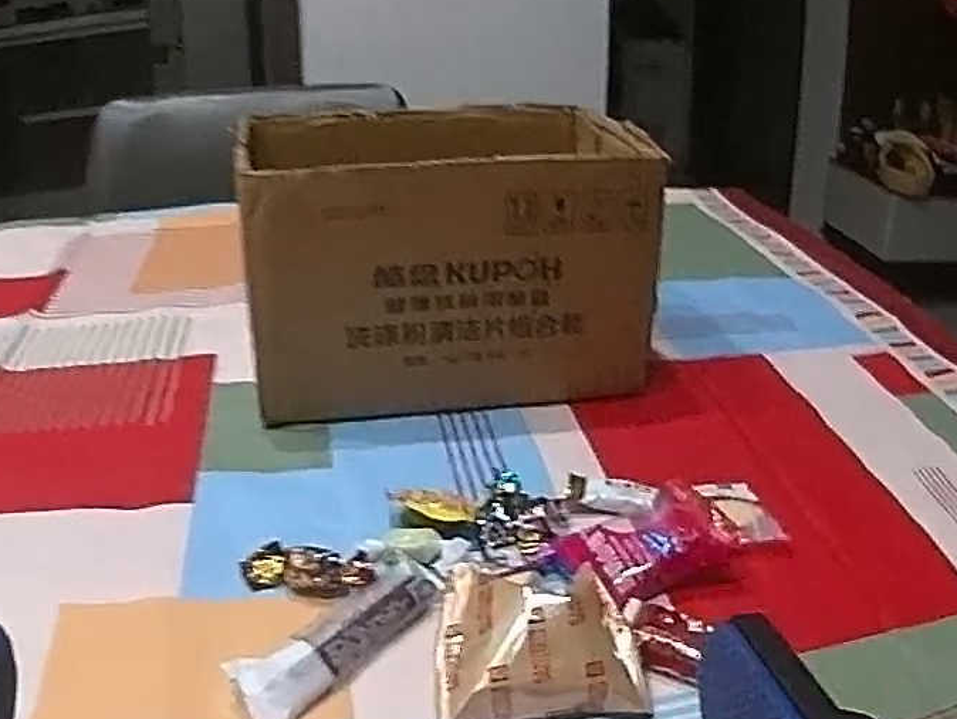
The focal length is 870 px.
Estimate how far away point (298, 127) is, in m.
0.556
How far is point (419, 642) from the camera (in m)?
0.345
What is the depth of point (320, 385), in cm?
48.9
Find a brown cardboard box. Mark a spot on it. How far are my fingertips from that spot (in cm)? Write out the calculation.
Where the fingertips would meet: pixel (353, 603), depth: about 13.1 cm
Brown cardboard box: pixel (433, 260), depth: about 45.6 cm
Forward = object depth - fingertip depth = 45.6 - 13.1 = 32.5 cm
Right of the fingertips: about 4.2 cm
Down from the fingertips: about -9.6 cm
Distance = sqrt(forward^2 + right^2 + down^2) = sqrt(32.5^2 + 4.2^2 + (-9.6)^2) = 34.1 cm
